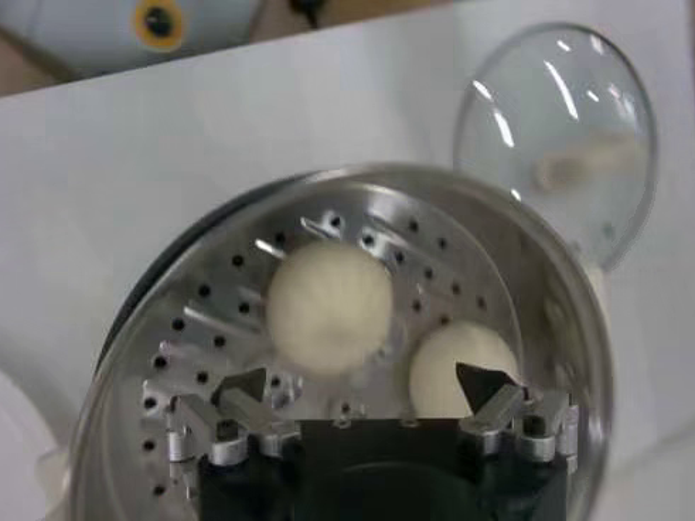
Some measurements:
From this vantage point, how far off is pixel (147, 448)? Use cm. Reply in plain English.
In camera coordinates, pixel (147, 448) has a depth of 25.8 centimeters.
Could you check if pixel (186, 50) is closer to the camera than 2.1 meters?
yes
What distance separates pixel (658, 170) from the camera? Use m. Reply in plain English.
In this image, the depth of pixel (658, 170) is roughly 0.590 meters.
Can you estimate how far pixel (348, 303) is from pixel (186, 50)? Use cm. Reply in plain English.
The straight-line distance between pixel (186, 50) and pixel (348, 303) is 78.9 centimeters.
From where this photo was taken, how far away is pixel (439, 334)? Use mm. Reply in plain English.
Seen from the camera, pixel (439, 334) lies at a depth of 311 millimeters.
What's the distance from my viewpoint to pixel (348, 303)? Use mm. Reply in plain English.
Looking through the camera, pixel (348, 303) is about 245 millimeters away.
